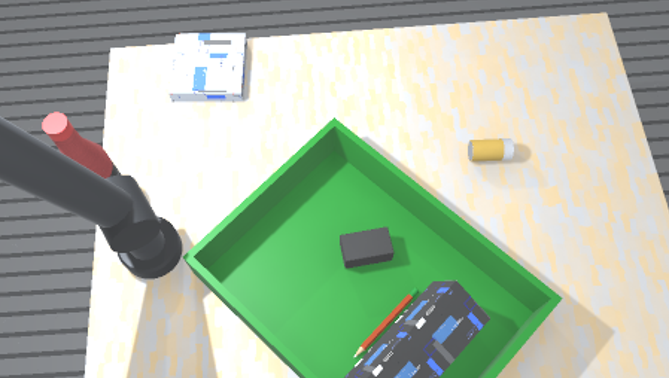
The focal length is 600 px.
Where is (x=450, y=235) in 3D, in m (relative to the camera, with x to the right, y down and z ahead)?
(0.165, 0.068, 0.857)

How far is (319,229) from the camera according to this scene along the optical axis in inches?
34.94

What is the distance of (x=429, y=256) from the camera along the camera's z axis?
34.28 inches

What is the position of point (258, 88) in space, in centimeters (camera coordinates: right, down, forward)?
(-12.7, -16.6, 100.1)

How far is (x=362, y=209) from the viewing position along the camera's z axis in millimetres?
903

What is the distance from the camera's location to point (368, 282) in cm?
85.3

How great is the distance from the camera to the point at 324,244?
2.877 ft

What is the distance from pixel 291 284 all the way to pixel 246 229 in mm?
107

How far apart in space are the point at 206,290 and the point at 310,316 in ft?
0.51

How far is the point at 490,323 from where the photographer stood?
32.61 inches

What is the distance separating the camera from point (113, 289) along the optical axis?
2.774 ft

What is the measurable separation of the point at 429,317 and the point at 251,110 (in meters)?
0.45

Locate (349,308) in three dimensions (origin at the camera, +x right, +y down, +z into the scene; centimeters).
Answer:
(2.1, 17.0, 83.5)

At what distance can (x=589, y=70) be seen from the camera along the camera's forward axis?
3.348 feet

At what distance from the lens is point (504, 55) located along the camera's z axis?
103.3cm
